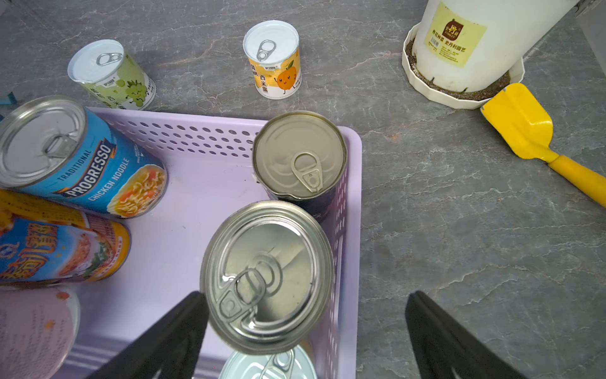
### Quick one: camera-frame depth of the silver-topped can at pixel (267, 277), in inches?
5.4in

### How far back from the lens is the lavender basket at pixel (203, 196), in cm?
27.4cm

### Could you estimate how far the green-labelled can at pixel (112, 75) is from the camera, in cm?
28.0cm

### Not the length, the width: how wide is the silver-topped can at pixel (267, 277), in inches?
3.4in

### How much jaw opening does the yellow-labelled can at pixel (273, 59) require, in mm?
65mm

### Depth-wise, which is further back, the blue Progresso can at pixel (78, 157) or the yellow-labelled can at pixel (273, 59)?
The yellow-labelled can

